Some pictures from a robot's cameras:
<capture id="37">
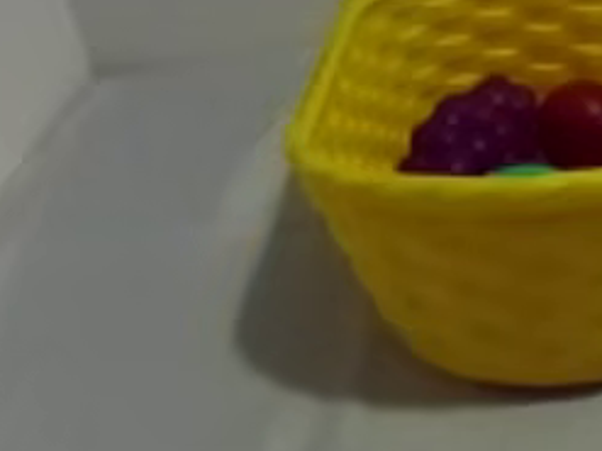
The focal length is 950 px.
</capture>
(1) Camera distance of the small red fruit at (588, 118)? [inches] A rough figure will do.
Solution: About 18 inches.
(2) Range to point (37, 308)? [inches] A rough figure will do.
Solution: Somewhere near 21 inches.
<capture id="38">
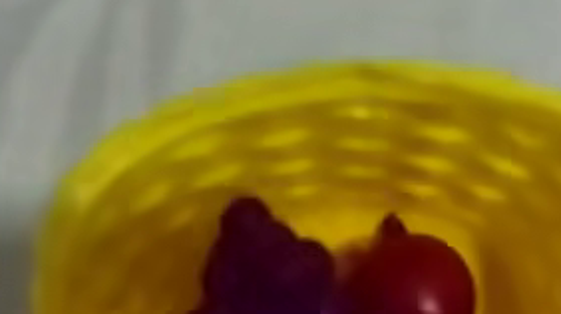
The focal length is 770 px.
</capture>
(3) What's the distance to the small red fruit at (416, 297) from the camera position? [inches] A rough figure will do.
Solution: Depth: 11 inches.
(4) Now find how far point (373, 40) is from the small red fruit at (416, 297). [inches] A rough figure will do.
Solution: Approximately 5 inches.
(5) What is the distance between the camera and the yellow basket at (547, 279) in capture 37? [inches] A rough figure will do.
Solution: Approximately 13 inches.
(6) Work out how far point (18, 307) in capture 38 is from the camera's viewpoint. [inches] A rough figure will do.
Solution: Its depth is about 14 inches.
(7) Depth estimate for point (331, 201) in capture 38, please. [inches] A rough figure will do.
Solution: 12 inches from the camera.
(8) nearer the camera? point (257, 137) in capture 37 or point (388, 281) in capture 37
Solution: Point (388, 281) in capture 37 is the nearer one.
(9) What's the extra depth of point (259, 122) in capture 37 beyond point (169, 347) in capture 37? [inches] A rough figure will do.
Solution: It's 6 inches deeper.
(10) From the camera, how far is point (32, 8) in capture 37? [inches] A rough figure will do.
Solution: Point (32, 8) in capture 37 sits about 28 inches away.
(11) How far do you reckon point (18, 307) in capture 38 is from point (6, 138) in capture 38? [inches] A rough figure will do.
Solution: Straight line: 3 inches.
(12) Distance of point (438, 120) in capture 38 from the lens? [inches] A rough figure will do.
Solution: About 10 inches.
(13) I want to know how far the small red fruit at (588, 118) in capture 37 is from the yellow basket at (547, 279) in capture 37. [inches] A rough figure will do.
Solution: Just about 6 inches.
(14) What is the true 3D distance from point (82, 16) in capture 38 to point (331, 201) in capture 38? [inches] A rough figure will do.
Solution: Straight line: 7 inches.
